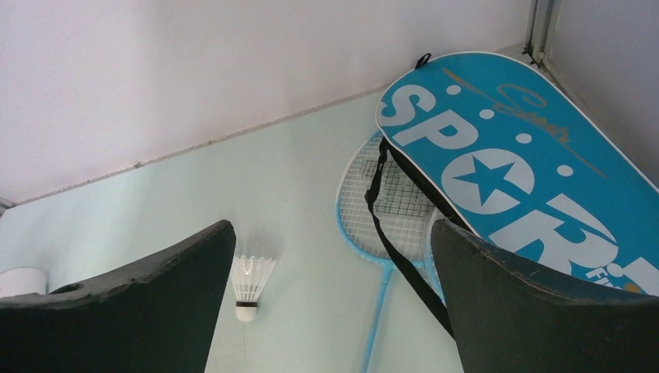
The black strap at pixel 427,294 — how far ahead of the fingertips along the approach axis? Use cm.
Answer:
5.8
Would the gripper have to move left or right to meet the white shuttlecock at pixel 250,268?
Answer:
left
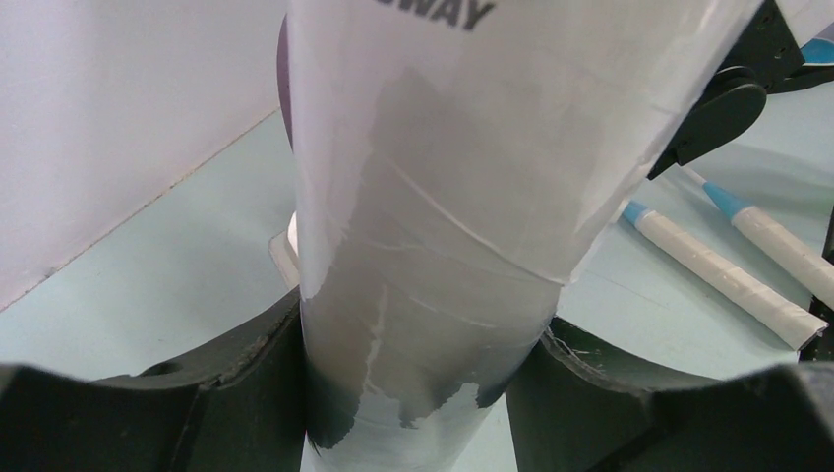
The white tube at pixel 789,251 — how far ahead of the fingertips along the approach axis? Use cm.
Answer:
13.8
Would the gripper have to move left or right to meet the white tube at pixel 789,251?
Answer:
right
